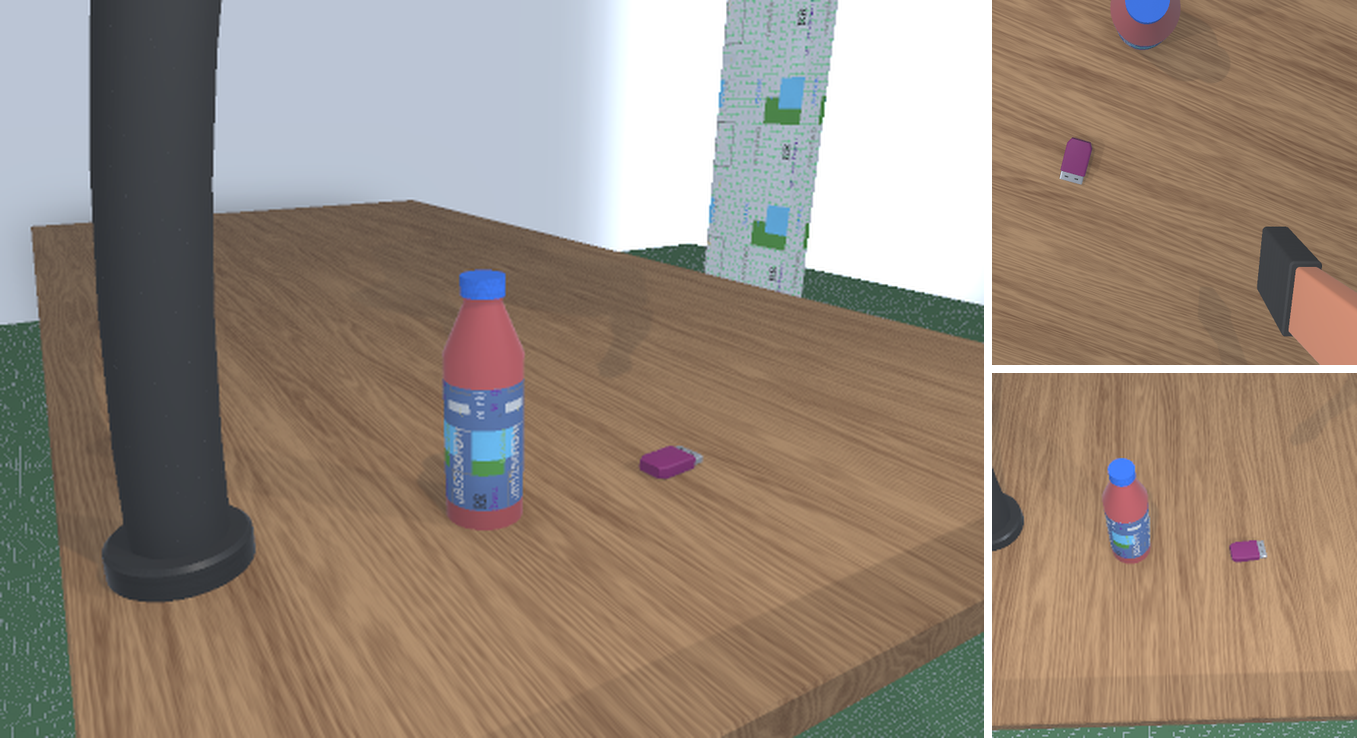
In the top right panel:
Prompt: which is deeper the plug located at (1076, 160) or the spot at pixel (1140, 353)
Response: Seen from the camera, of the plug located at (1076, 160) and the spot at pixel (1140, 353) the further one is the spot at pixel (1140, 353).

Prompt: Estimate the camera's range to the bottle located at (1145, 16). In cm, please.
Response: Relative to the camera, the bottle located at (1145, 16) sits at a depth of 29.8 centimetres.

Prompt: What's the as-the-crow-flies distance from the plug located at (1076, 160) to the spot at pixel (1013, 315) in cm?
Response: distance from the plug located at (1076, 160) to the spot at pixel (1013, 315) is roughly 21.4 centimetres

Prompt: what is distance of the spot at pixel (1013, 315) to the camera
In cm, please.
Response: The distance between the camera and the spot at pixel (1013, 315) comes out to 53.3 centimetres.

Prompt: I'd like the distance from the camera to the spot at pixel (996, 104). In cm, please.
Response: In camera coordinates, the spot at pixel (996, 104) has a depth of 46.8 centimetres.

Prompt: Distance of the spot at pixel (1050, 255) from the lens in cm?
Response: The distance from the camera to the spot at pixel (1050, 255) is 51.8 centimetres.

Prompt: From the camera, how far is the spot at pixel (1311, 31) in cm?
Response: From the viewpoint of this photo, the spot at pixel (1311, 31) is 47.9 centimetres away.

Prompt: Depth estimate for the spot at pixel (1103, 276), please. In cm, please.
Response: From the viewpoint of this photo, the spot at pixel (1103, 276) is 53.0 centimetres away.

